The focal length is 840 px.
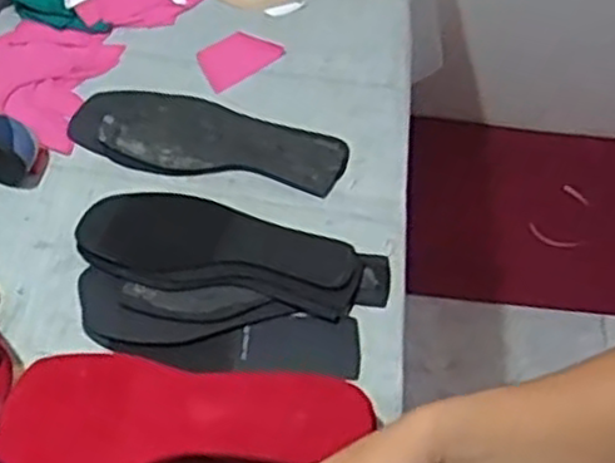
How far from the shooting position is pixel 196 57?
0.786 m

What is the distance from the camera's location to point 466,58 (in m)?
1.700

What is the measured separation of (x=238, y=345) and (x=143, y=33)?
0.346 metres

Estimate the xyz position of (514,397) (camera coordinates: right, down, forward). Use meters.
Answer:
(0.097, 0.078, 0.435)

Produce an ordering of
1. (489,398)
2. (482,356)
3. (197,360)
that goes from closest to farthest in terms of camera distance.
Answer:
(489,398)
(197,360)
(482,356)

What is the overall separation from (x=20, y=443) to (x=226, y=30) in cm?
44.5

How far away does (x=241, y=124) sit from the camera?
2.428 feet

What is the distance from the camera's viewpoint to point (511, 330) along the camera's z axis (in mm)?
1503

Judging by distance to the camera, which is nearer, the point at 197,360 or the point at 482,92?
the point at 197,360

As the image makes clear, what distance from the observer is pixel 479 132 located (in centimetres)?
179.7

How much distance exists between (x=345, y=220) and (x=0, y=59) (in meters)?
0.372

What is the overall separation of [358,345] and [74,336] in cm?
21.1

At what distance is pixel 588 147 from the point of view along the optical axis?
5.962 feet

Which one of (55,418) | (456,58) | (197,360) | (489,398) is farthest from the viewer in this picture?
(456,58)

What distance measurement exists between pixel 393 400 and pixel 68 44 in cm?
44.5

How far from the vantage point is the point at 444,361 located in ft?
4.861

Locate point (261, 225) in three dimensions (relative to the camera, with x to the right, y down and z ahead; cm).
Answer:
(-3.9, -0.6, 68.9)

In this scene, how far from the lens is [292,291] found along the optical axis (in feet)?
2.130

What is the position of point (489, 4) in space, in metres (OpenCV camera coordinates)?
(0.341, -0.433, 1.621)

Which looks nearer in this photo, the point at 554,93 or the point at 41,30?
the point at 41,30

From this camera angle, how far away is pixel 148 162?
27.93 inches

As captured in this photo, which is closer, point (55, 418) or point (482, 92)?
point (55, 418)

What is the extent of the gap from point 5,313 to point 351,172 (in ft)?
1.011
